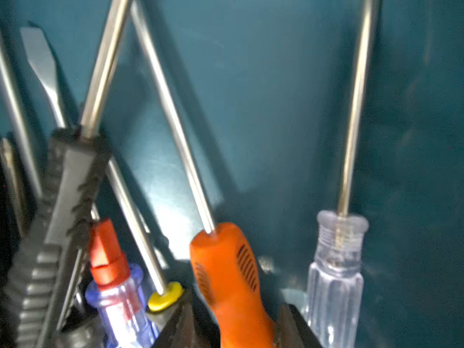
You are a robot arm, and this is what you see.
For a straight-on approach to the orange screwdriver, shift the end effector 6mm to the left and 18mm up.
